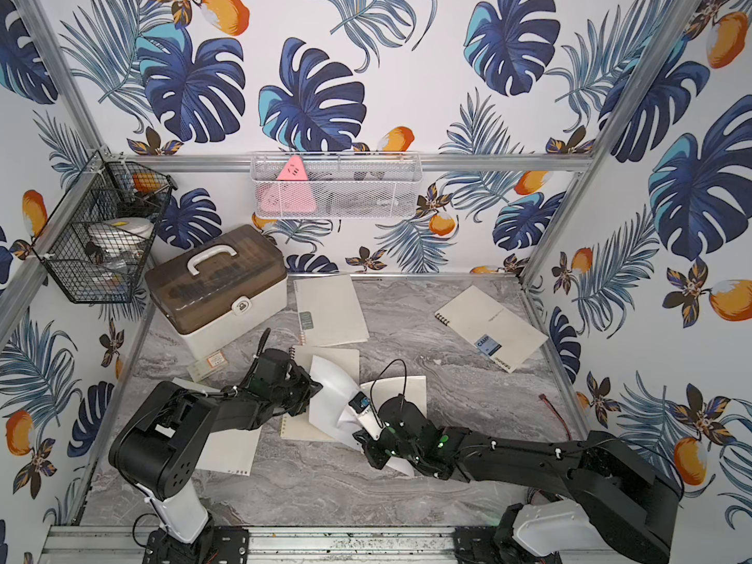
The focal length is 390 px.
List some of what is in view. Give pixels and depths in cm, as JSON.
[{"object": "cream spiral notebook", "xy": [328, 312], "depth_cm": 114.1}, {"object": "cream notebook", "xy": [497, 332], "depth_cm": 110.5}, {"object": "brown lid storage box", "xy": [213, 291], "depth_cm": 91.9}]
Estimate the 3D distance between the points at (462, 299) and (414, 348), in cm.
24.9
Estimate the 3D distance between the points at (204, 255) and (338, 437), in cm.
55.7
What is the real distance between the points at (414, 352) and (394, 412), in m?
0.410
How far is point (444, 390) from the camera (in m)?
0.990
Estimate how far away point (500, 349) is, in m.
1.060
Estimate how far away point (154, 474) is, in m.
0.469
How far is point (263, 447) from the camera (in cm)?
89.5
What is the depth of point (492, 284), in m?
1.222
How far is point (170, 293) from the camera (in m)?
0.955
